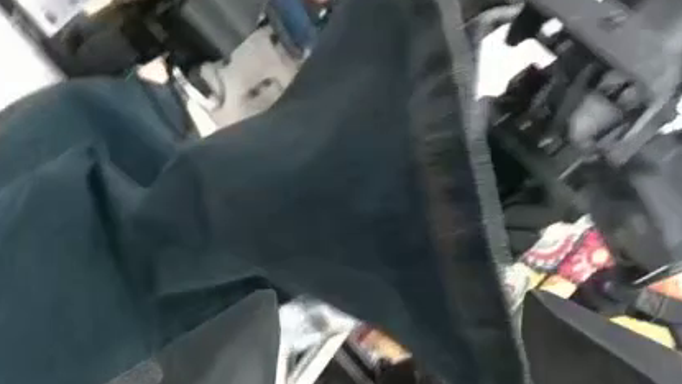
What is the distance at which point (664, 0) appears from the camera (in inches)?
10.30

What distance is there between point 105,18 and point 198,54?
0.257 ft

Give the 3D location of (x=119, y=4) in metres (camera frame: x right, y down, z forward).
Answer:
(-0.179, -0.151, 0.440)

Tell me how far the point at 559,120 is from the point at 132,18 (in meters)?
0.35

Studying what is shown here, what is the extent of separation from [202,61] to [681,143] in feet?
1.16

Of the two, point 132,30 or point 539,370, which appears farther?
point 132,30

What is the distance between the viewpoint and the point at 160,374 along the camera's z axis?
0.07m

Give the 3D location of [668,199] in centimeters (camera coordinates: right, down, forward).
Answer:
(15.5, 0.4, 24.8)

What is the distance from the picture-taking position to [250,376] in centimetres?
8.4

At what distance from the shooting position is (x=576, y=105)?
0.21m

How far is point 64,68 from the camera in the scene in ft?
1.47

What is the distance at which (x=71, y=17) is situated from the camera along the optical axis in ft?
1.50

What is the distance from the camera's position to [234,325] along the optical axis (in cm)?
8.7

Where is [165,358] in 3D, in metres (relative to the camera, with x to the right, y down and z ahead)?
(-0.025, 0.024, 0.074)

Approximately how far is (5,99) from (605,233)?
398 millimetres

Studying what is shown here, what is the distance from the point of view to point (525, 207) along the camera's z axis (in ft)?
0.79

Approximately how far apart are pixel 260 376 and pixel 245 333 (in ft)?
0.04

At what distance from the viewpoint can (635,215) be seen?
0.25 metres

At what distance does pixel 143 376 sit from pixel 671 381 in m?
0.07
